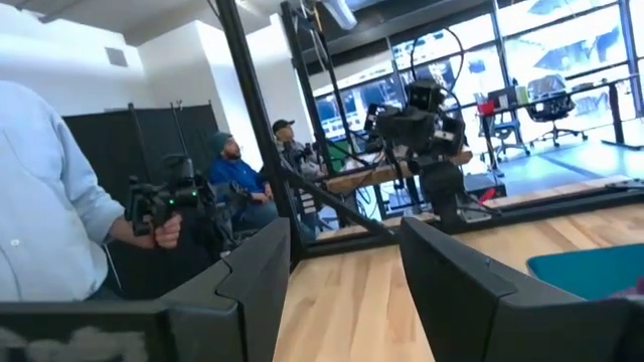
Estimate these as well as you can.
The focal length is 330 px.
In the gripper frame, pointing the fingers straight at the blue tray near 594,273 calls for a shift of 32.0 centimetres to the right and 18.6 centimetres down.
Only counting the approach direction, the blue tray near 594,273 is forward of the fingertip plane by 23.2 centimetres.
